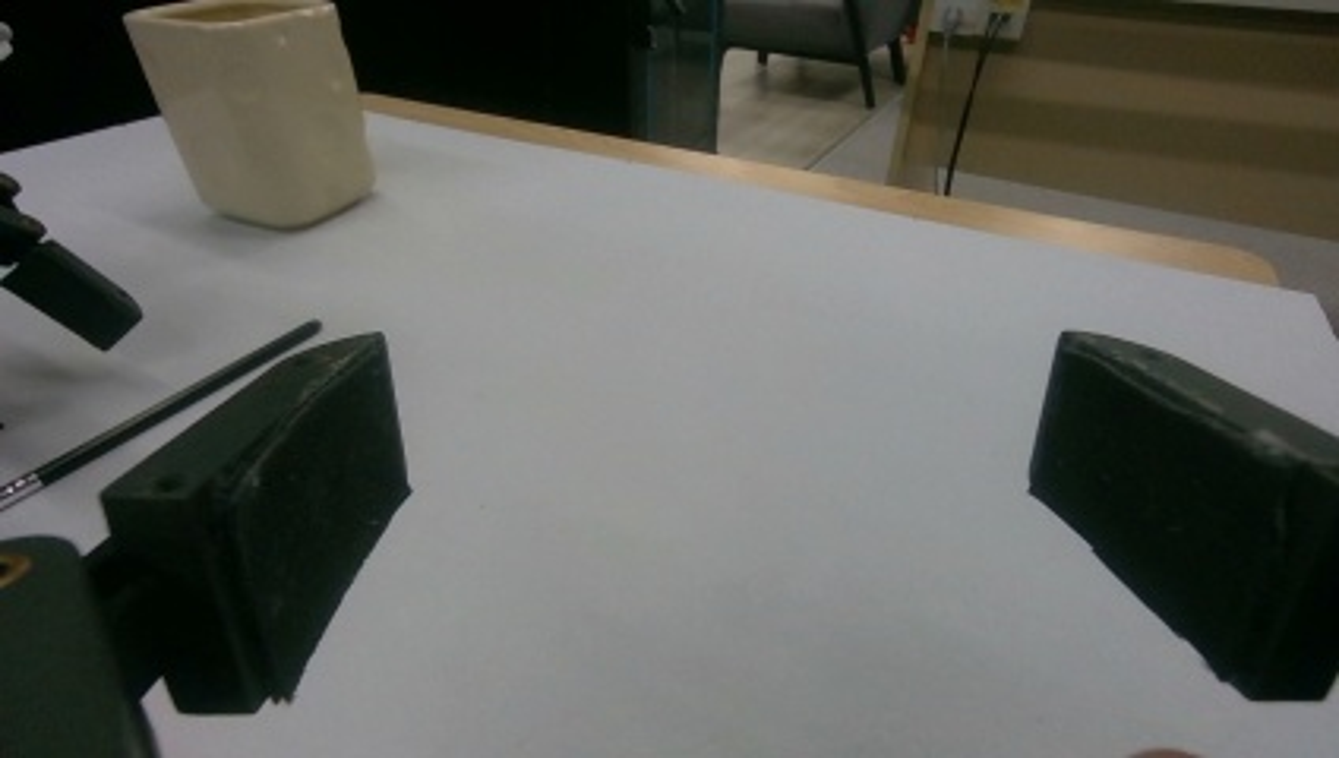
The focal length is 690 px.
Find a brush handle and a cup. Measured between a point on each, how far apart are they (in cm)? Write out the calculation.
Brush handle: pixel (175, 405), depth ≈ 26.2 cm
Cup: pixel (251, 102), depth ≈ 34.6 cm
Gap in the image plane ≈ 15.3 cm
Depth gap = 34.6 - 26.2 = 8.4 cm
Total distance = √(gap in the image plane² + depth gap²) = √(15.3² + 8.4²) = 17.5 cm
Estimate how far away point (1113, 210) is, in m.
1.418
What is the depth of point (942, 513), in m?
0.223
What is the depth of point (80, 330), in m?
0.266
